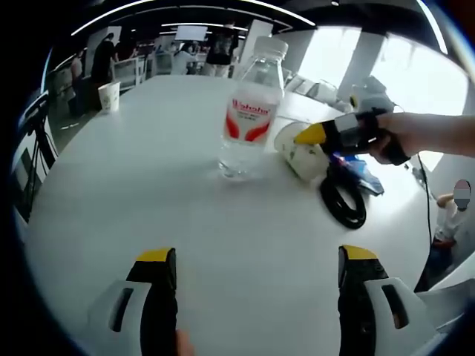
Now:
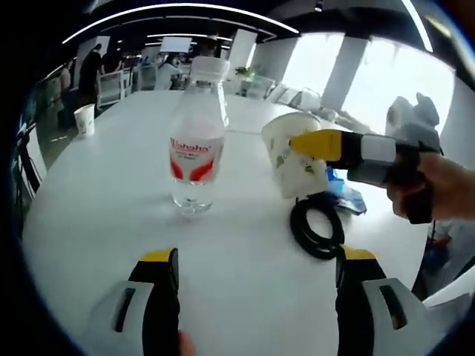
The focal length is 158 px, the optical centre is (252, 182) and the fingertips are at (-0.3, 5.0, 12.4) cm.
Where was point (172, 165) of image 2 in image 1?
[228, 125]
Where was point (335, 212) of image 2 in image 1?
[358, 190]
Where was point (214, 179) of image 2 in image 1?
[265, 143]
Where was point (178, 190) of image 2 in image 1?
[228, 152]
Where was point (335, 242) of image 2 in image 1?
[361, 216]
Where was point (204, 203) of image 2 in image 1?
[248, 168]
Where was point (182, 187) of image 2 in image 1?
[234, 148]
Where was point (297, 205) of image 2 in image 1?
[328, 177]
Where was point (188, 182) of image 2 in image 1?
[243, 143]
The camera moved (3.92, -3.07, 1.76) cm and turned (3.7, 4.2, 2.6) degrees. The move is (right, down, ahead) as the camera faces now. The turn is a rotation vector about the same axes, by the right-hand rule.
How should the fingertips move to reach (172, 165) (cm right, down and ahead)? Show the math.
In image 1: (228, 125)
Lens distortion: too large to triangulate
Depth by eye ≈ 13.7 cm
Right of the camera ≈ -7.7 cm
Down from the camera ≈ -1.7 cm
From the fingertips = (right, down, depth) − fingertips = (-7.7, -1.7, 13.7) − (-0.3, 5.0, 12.4) = (-7.4, -6.7, 1.3) cm
Between the fingers? no
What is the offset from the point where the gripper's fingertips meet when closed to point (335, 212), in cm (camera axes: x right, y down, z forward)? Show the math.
In image 1: (358, 190)
Lens distortion: too large to triangulate
Depth by eye ≈ 25.5 cm
Right of the camera ≈ 15.0 cm
Down from the camera ≈ 5.4 cm
From the fingertips = (right, down, depth) − fingertips = (15.0, 5.4, 25.5) − (-0.3, 5.0, 12.4) = (15.3, 0.4, 13.1) cm
Between the fingers? no
